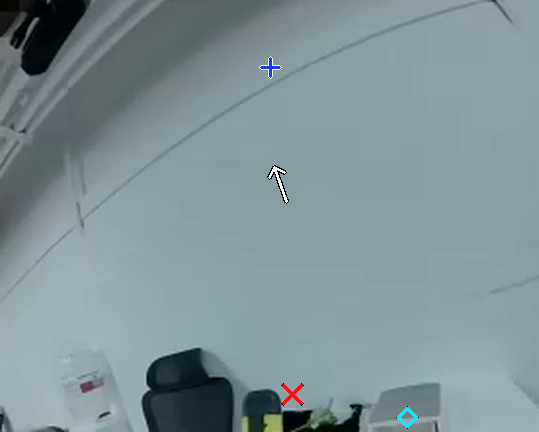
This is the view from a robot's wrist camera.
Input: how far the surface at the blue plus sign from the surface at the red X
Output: 1.42m
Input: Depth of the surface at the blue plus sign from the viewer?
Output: 1.35m
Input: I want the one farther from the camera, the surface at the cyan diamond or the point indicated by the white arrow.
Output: the point indicated by the white arrow
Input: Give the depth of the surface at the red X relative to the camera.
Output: 1.04m
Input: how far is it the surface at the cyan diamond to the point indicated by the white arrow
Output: 1.02m
